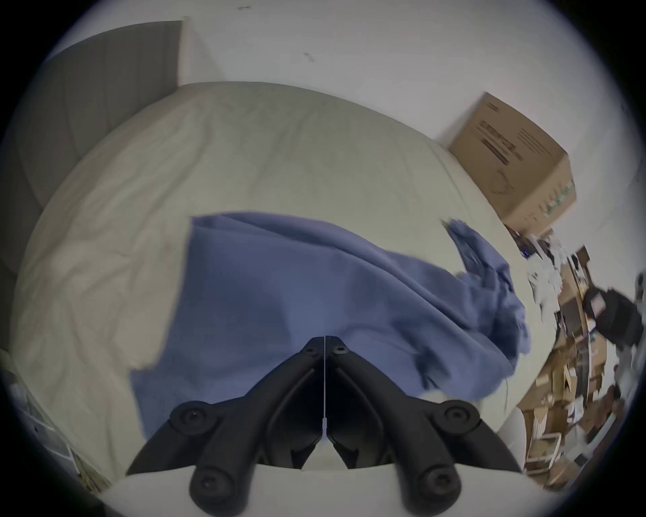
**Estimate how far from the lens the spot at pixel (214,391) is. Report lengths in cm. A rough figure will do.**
11 centimetres

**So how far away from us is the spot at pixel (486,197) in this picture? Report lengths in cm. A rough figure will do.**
67 centimetres

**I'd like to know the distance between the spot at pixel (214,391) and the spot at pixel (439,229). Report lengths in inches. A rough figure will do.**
16 inches

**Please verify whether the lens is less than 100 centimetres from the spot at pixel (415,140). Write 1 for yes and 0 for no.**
1

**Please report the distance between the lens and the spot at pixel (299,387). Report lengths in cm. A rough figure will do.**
7 centimetres

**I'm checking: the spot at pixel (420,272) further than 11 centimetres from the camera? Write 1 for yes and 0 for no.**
1

